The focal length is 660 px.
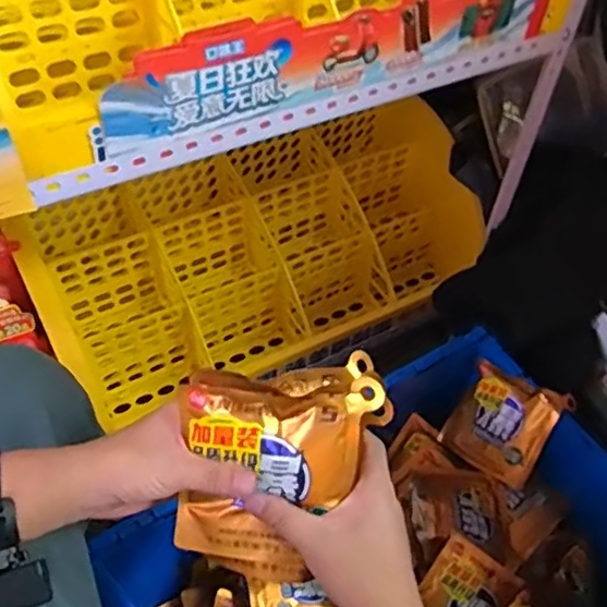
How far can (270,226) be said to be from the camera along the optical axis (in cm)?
104.4

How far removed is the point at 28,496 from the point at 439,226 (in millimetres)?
895

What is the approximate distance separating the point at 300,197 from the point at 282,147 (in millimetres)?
101

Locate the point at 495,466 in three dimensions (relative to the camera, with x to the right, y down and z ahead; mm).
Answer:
(247, 211, 833)

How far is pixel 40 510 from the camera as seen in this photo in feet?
1.42

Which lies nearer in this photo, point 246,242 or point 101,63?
point 101,63

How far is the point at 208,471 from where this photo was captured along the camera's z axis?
45.0cm

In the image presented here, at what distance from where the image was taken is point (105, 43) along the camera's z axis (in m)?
0.61

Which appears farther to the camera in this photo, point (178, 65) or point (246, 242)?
point (246, 242)

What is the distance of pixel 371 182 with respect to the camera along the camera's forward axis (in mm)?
1091

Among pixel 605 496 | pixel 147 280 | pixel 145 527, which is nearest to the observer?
pixel 145 527

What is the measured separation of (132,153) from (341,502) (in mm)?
340

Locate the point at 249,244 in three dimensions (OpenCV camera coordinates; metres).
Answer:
(-0.086, -0.092, 1.045)

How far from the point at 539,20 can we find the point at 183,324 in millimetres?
589

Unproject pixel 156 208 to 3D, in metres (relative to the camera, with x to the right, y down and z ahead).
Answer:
(-0.229, -0.147, 1.036)

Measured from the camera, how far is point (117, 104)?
1.725ft

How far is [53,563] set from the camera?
52.2 cm

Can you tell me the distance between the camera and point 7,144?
1.659 ft

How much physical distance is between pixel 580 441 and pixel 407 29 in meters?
0.54

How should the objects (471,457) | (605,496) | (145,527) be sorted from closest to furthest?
(145,527) < (605,496) < (471,457)

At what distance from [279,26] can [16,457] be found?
1.297ft

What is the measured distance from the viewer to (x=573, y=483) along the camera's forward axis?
2.659ft

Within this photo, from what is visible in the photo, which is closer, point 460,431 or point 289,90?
point 289,90
